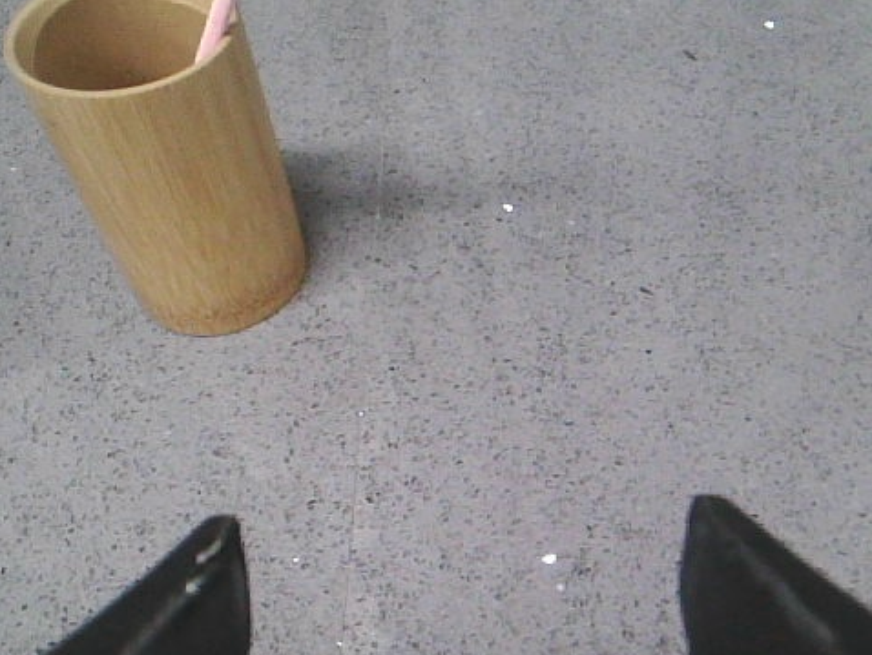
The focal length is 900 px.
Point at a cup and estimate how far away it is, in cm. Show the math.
Position in the image: (165, 143)
Edge pixels: (81, 195), (264, 95)
Size in the image = √((264 − 81)² + (195 − 95)²) = 209 px
True size ≈ 7.6 cm
Depth = focal length × true size ÷ size in the image = 900 × 7.6 ÷ 209 = 32.7 cm
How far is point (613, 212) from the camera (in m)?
0.428
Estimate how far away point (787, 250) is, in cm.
40.7
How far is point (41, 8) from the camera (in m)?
0.325
